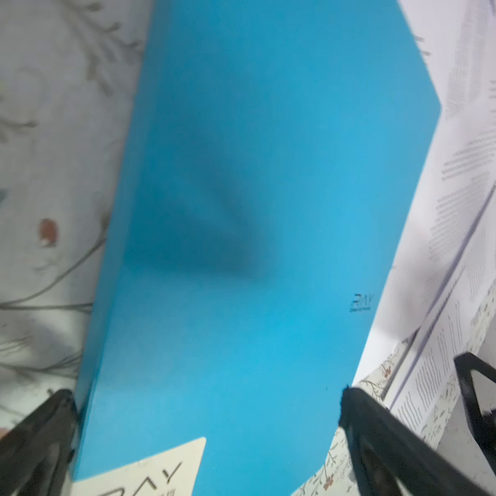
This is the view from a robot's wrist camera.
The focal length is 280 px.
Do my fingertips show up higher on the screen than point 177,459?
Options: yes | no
yes
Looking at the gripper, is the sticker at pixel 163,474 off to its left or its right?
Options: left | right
left
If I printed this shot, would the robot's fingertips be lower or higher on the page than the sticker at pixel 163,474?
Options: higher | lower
higher
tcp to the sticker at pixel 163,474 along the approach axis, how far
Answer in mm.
15mm
